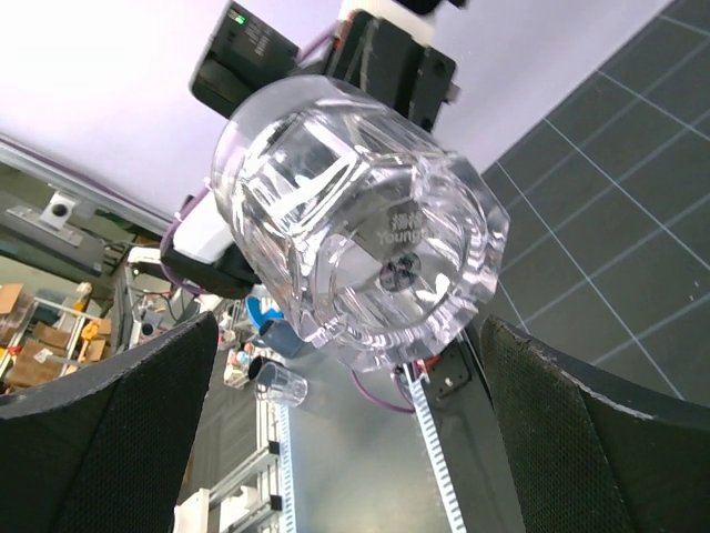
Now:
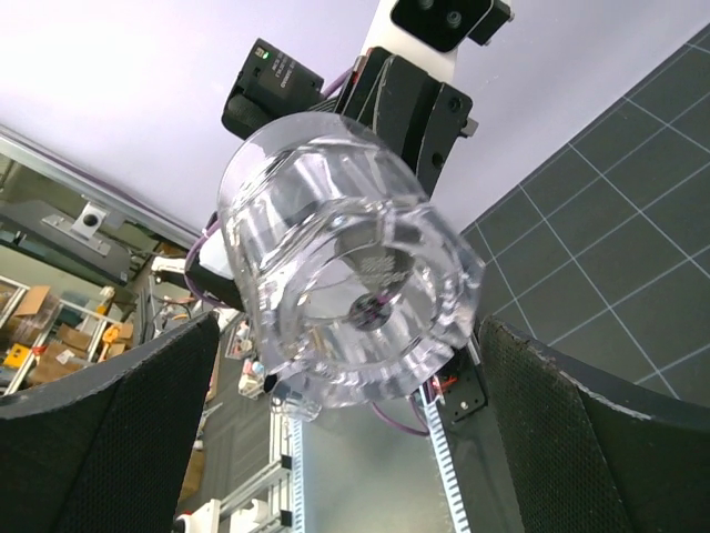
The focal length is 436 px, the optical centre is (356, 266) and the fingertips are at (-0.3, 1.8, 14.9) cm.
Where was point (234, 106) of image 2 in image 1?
[207, 73]
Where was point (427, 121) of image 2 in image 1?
[414, 85]
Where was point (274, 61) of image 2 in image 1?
[249, 26]
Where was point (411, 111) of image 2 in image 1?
[397, 75]
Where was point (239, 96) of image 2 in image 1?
[212, 62]
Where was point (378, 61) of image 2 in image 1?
[361, 25]
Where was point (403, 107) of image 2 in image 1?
[389, 71]
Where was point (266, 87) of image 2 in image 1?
[241, 53]
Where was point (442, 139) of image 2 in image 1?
[428, 104]
